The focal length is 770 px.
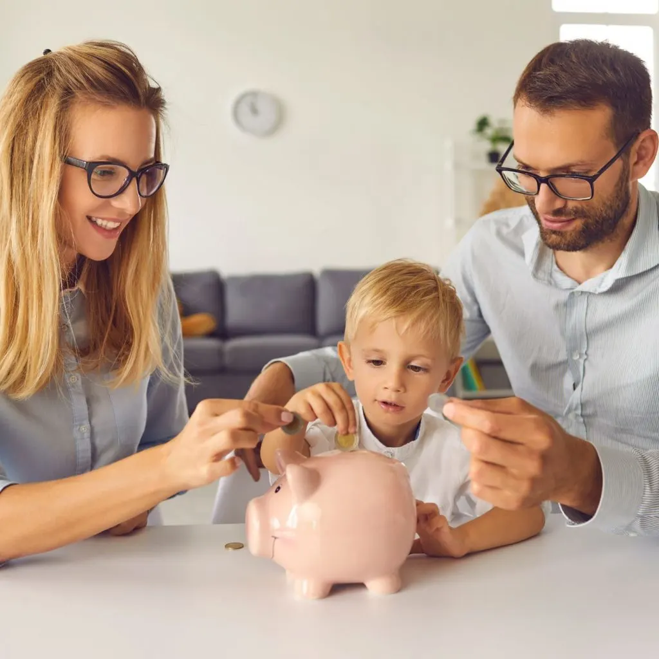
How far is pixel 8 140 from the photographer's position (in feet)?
3.92

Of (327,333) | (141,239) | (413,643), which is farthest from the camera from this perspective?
(327,333)

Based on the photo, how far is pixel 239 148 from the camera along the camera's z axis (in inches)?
239

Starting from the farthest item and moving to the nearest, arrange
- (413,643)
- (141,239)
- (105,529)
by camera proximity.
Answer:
(141,239)
(105,529)
(413,643)

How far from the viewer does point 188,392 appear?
15.9ft

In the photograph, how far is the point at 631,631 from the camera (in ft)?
2.77

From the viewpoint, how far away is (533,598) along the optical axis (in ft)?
3.05

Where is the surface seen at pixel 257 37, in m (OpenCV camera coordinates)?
(-0.56, -2.27, 5.99)

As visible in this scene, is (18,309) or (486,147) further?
(486,147)

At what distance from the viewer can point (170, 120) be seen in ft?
18.3

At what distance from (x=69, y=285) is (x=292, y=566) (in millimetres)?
711

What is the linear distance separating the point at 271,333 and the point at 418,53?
102 inches

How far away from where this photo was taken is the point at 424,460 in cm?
131

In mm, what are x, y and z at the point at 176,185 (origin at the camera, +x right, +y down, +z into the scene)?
(-1195, -1125, 6000)

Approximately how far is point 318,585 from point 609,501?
0.40 meters

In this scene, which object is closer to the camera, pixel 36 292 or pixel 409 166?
pixel 36 292

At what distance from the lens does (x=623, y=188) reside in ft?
5.01

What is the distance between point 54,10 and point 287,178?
2.13 meters

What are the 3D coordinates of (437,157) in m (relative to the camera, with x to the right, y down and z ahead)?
(0.87, -1.39, 6.22)

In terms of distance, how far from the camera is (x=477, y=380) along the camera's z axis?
545 cm

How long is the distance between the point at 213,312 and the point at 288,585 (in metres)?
4.64

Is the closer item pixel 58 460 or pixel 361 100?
pixel 58 460

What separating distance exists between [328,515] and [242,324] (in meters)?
4.66
